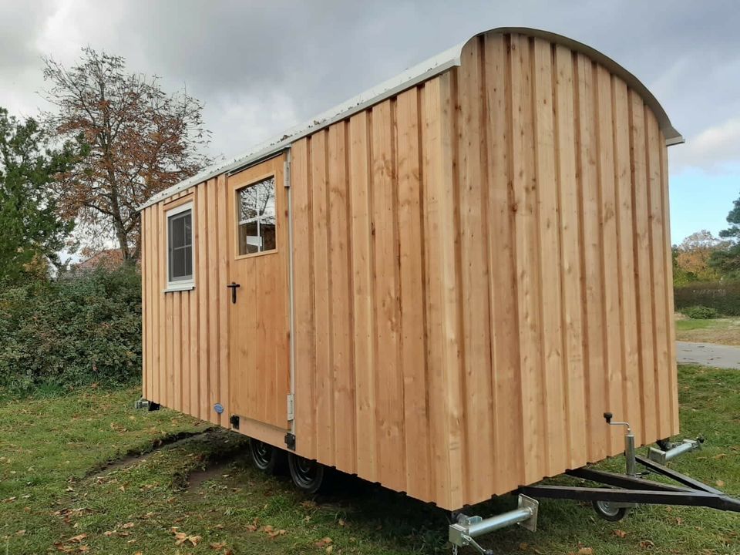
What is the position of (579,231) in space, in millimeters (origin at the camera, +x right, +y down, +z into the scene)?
(1382, -303, 3641)

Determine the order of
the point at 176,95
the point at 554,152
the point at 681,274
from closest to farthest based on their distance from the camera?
the point at 554,152 → the point at 176,95 → the point at 681,274

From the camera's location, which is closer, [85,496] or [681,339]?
[85,496]

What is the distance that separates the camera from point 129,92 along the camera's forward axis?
51.3ft

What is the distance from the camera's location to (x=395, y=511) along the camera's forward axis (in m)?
4.28

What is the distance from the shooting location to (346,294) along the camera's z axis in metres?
3.59

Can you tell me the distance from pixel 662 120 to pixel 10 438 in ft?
26.8

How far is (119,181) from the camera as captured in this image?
608 inches

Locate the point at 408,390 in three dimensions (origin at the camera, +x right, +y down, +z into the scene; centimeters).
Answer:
(21, 63, 309)

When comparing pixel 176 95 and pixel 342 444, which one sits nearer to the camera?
pixel 342 444

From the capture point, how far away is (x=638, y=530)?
389cm

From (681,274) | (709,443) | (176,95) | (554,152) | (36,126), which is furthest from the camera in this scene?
(681,274)

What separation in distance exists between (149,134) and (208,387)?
12.5 m

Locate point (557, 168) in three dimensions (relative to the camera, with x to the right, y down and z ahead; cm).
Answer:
(121, -70, 356)

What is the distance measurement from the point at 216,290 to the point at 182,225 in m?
1.20

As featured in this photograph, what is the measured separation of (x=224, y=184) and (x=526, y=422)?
3369mm

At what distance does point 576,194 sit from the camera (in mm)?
3652

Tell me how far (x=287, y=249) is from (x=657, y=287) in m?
2.84

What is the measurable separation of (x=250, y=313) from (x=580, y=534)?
9.88ft

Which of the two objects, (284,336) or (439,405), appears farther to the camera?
(284,336)

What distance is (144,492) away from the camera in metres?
4.91

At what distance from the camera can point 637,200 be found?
411 centimetres

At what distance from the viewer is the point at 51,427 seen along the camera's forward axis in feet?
25.5
